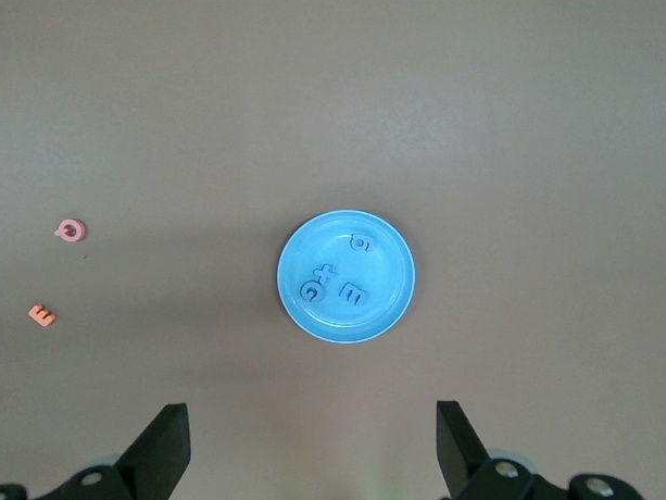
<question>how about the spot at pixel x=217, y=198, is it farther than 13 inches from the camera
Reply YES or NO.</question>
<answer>YES</answer>
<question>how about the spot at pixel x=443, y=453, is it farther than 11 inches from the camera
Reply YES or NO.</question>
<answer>NO</answer>
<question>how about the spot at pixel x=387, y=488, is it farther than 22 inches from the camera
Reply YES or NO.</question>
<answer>YES</answer>
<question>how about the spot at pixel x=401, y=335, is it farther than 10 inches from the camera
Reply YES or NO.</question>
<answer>YES</answer>
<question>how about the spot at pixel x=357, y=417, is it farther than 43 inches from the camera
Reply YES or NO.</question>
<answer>NO</answer>
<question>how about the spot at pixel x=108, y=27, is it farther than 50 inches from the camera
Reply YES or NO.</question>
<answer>NO</answer>
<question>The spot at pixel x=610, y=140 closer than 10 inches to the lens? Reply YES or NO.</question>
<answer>NO</answer>
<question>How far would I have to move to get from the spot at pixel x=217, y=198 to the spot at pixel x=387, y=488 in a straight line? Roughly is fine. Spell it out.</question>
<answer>twenty-one inches</answer>
